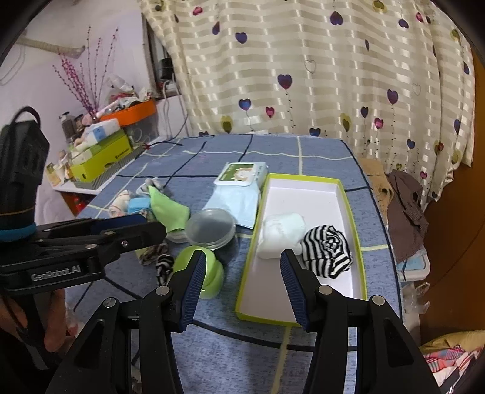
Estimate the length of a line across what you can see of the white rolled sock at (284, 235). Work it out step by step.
True span: about 6.4 cm
Edge pixels: (260, 237), (305, 234)
Span in the image = sqrt((305 - 260)^2 + (237 - 234)^2) = 45 px
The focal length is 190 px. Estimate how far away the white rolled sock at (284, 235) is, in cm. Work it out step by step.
Distance from the camera = focal length * true span / span in the image = 190 * 6.4 / 45 = 27.0 cm
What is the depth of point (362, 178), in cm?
37.3
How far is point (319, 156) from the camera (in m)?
0.496
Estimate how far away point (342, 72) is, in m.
0.473
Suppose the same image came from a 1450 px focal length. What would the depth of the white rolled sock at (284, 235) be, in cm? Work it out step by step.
Distance from the camera = focal length * true span / span in the image = 1450 * 6.4 / 45 = 206.2 cm
